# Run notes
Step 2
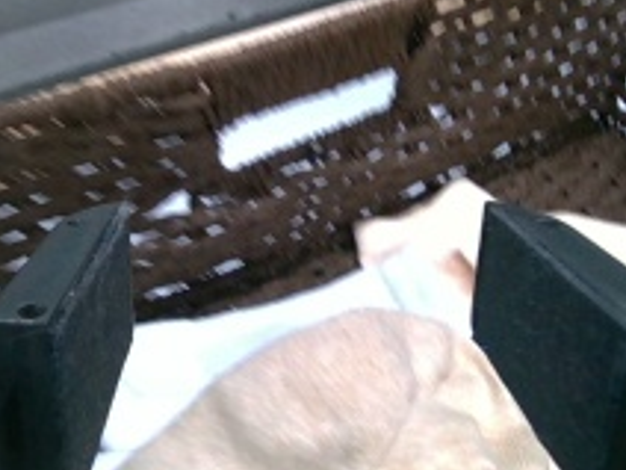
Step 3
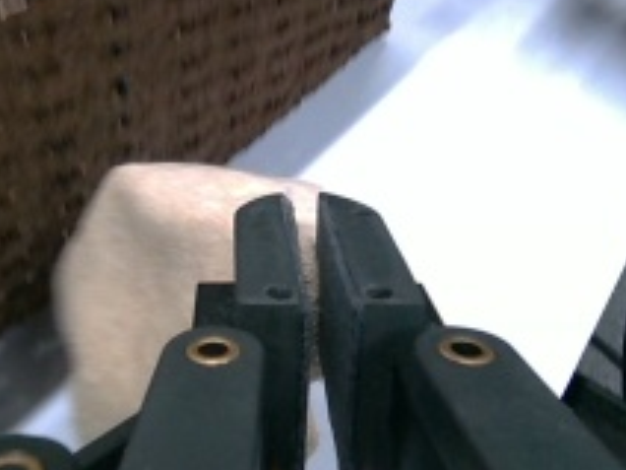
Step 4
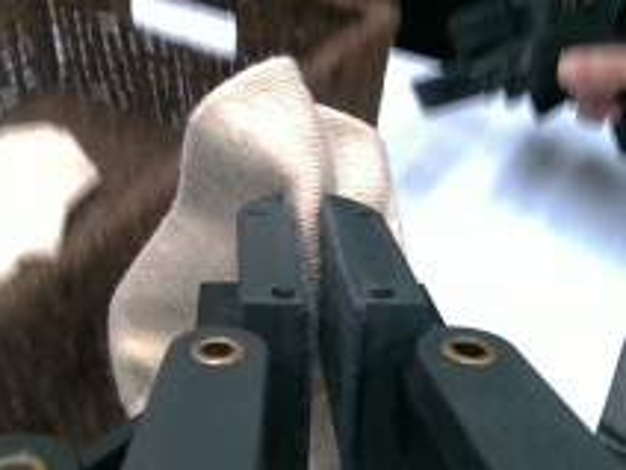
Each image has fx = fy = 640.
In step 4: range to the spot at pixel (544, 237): 40.1 centimetres.
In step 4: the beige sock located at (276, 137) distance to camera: 11.3 centimetres.
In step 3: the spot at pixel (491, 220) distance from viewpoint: 28.1 centimetres.
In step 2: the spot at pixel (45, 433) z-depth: 6.9 centimetres.
